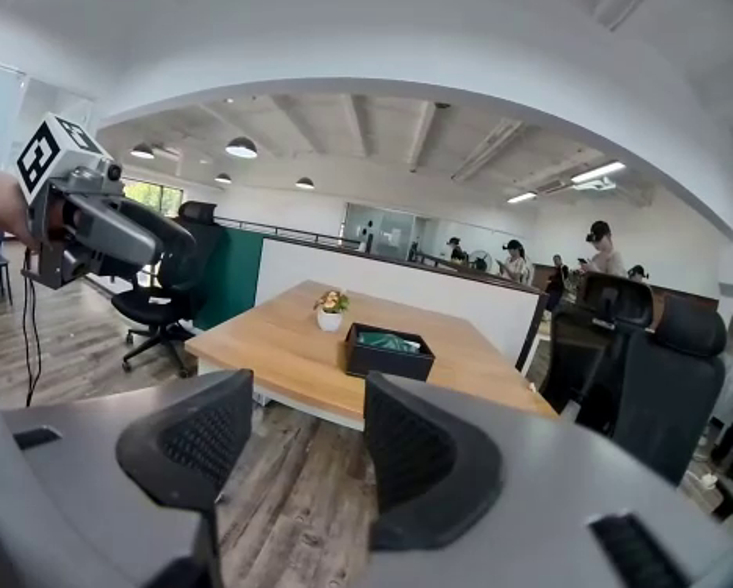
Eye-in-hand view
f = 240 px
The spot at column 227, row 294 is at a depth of 153.9 cm.
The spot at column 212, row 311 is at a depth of 158.4 cm.
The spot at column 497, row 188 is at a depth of 566.7 cm.
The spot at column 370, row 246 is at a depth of 633.0 cm.
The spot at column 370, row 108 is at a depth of 379.4 cm.
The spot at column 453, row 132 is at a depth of 396.6 cm.
